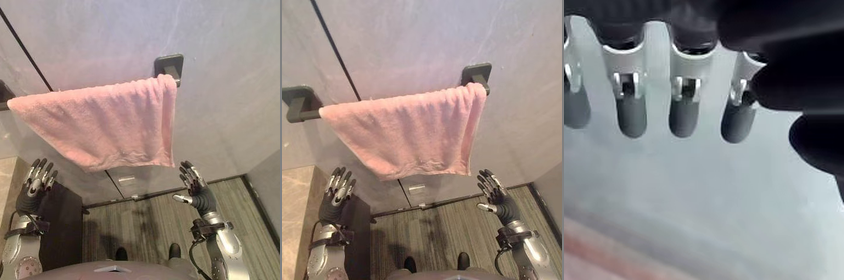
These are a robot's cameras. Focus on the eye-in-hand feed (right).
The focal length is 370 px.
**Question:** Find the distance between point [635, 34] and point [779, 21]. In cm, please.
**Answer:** 5.3 cm.

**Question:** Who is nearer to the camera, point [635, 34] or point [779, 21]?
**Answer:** Point [779, 21].

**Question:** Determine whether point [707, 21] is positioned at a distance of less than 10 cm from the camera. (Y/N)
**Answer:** Y.

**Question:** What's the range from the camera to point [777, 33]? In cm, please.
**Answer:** 6.1 cm.

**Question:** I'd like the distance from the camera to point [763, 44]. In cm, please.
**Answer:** 6.5 cm.

